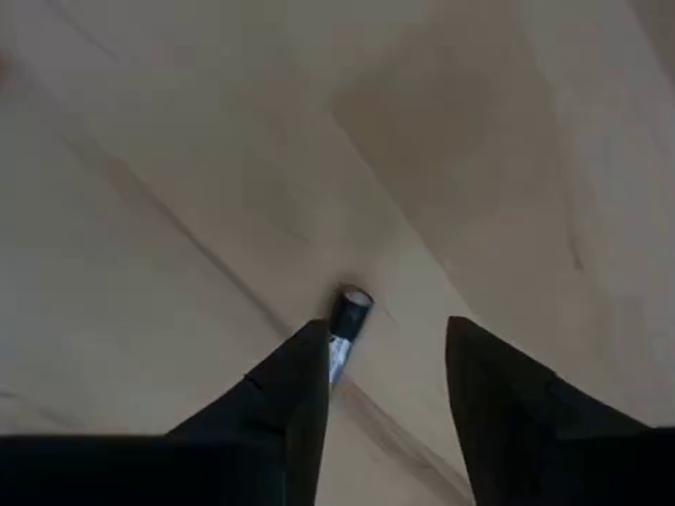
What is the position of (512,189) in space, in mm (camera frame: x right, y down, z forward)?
(47, -17, 123)

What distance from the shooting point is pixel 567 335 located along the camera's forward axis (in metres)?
0.15

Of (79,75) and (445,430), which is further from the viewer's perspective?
(445,430)

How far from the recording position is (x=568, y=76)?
11.2 cm

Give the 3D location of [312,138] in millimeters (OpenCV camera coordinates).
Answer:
(-6, -28, 111)

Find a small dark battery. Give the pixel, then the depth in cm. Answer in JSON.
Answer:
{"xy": [345, 316], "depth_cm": 13.3}

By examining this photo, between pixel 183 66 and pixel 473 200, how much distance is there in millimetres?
79

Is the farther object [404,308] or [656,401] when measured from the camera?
[656,401]

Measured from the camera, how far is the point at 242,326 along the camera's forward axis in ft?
0.44

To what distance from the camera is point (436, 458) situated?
171 millimetres

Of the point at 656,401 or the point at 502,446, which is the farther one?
the point at 656,401

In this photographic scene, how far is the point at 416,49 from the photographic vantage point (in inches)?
4.12

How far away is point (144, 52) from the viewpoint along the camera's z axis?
0.322 feet

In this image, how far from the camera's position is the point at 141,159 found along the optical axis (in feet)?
0.35

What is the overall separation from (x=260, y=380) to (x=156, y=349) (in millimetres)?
74

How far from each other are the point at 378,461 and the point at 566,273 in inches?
3.69

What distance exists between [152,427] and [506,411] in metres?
0.12

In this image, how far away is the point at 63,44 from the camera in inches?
3.76
